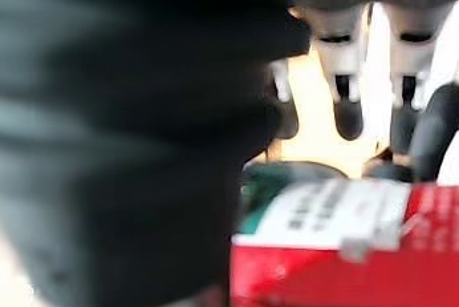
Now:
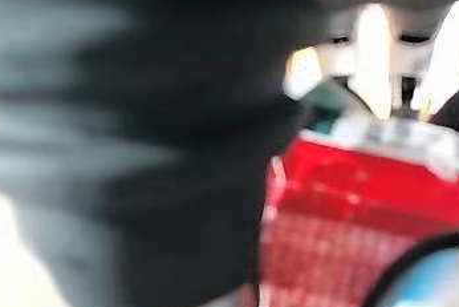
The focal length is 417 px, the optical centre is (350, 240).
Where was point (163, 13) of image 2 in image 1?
on the gripper
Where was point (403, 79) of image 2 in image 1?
on the gripper
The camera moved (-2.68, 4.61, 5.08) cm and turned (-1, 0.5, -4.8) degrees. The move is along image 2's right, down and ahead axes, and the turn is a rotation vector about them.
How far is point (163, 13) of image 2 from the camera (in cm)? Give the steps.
In image 1: it moves with the camera, so can't triangulate
Depth ≈ 4.0 cm
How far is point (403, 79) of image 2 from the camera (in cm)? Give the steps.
In image 1: it moves with the camera, so can't triangulate
Depth ≈ 15.3 cm
